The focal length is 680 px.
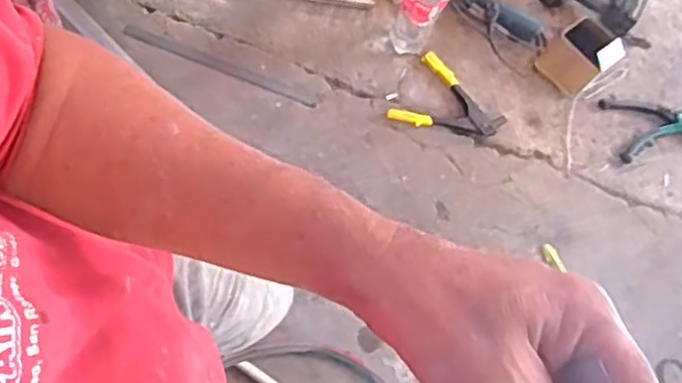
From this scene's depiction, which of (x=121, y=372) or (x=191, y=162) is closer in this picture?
(x=191, y=162)

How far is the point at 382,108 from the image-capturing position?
168.7 cm

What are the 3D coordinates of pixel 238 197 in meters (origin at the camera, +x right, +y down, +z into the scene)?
(-0.048, 0.002, 0.306)

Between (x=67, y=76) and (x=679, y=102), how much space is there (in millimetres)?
1904

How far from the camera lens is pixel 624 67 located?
1879mm

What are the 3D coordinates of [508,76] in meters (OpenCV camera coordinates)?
(0.418, -0.298, 1.769)

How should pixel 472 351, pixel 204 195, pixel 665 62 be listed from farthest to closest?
pixel 665 62 → pixel 204 195 → pixel 472 351

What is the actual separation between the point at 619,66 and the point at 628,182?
1.027 ft

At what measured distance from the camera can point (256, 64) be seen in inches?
65.37

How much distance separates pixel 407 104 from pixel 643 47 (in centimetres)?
70.2

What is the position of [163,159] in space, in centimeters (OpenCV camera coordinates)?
(-8.5, -1.5, 31.3)

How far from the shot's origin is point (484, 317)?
281 millimetres

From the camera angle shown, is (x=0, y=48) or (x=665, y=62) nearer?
(x=0, y=48)

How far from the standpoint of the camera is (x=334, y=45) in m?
1.71

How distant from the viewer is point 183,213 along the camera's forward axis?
1.031 ft

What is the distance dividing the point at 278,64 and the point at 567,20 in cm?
81.4

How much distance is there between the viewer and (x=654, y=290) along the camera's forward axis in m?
1.74

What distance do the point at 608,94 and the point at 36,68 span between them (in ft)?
5.76

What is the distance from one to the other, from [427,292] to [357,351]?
122.9 cm

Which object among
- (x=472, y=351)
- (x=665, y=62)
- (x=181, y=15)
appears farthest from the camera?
(x=665, y=62)

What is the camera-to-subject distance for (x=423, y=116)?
1.67m

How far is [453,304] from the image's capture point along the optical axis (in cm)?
28.2

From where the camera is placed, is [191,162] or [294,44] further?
[294,44]
